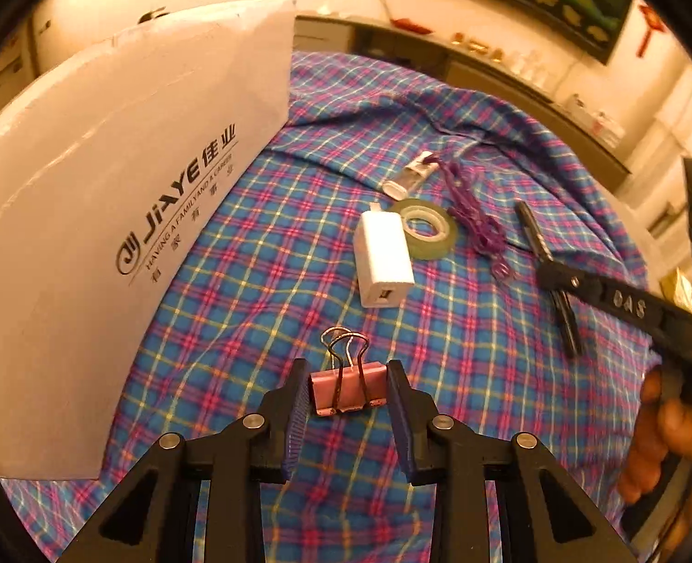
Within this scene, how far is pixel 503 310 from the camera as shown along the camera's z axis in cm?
15.9

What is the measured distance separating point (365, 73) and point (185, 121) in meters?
0.29

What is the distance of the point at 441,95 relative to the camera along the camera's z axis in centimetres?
23.9

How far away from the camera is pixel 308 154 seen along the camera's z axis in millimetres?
206

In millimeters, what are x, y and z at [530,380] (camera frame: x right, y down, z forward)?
(112, 58, 139)

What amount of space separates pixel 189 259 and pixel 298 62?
1.167 ft

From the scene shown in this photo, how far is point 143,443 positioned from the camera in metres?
0.09

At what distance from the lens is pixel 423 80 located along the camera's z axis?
1.108 feet

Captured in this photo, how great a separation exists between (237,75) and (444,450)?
19.0 cm

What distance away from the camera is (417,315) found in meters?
0.15

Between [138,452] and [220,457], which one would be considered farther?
[138,452]

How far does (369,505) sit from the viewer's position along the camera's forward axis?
9.9 centimetres

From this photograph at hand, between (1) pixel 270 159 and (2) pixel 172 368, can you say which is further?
(1) pixel 270 159

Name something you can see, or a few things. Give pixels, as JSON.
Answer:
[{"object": "dark framed screen", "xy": [574, 20]}, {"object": "red hanging knot ornament", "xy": [649, 33]}]

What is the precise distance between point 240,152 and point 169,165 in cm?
7.5

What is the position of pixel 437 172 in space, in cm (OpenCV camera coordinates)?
(7.8, -9.4, 22.4)

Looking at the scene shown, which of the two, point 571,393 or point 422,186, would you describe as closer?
point 571,393

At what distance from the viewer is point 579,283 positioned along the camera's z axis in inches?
5.25
